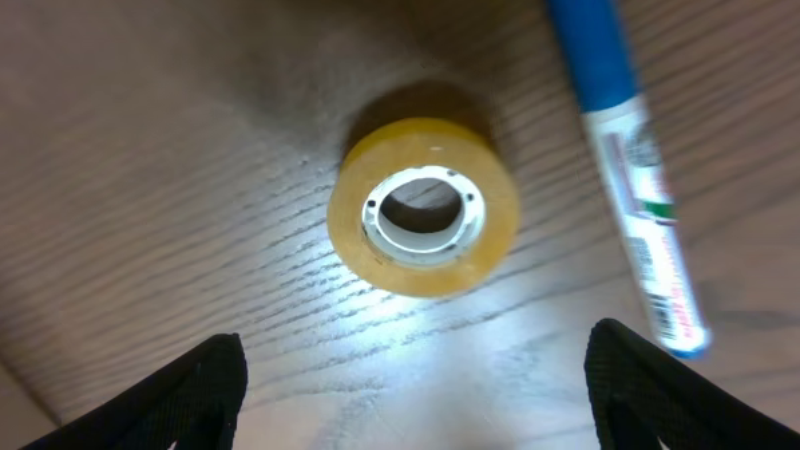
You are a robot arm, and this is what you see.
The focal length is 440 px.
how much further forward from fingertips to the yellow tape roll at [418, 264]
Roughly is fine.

Around 0.05 meters.

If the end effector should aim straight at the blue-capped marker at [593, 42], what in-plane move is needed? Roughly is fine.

Right by 0.05 meters, then up by 0.06 meters.

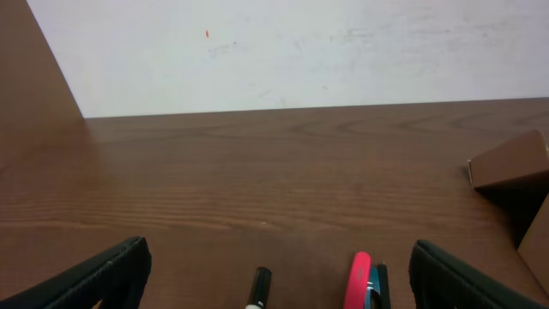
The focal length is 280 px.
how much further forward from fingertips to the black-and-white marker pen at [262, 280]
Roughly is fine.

Around 0.11 meters.

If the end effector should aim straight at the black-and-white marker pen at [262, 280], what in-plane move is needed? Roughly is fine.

Left by 0.01 meters, then down by 0.14 meters.

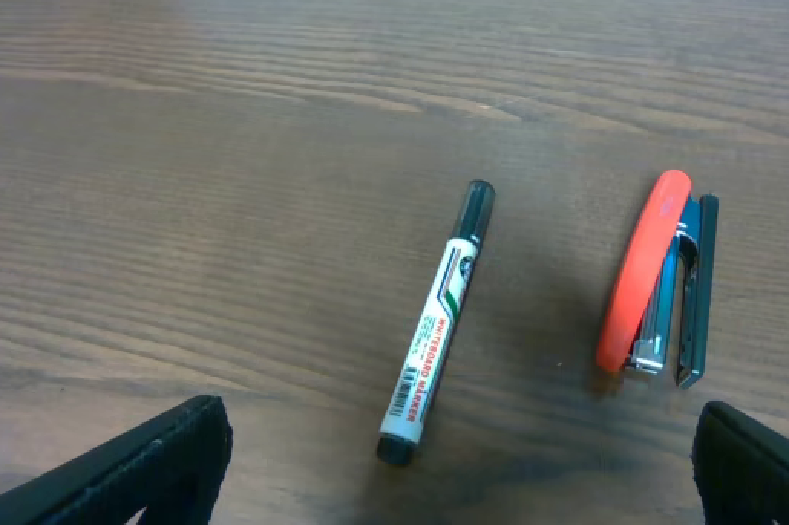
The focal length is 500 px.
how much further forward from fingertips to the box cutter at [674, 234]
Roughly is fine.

Around 0.13 meters.

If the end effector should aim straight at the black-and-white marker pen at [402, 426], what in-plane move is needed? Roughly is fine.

Left by 0.02 meters, then down by 0.07 meters.

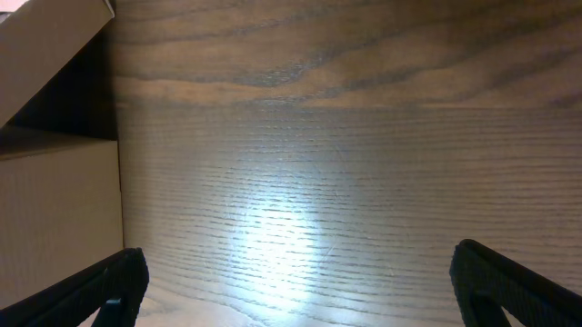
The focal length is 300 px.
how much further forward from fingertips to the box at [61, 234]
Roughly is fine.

Around 0.09 meters.

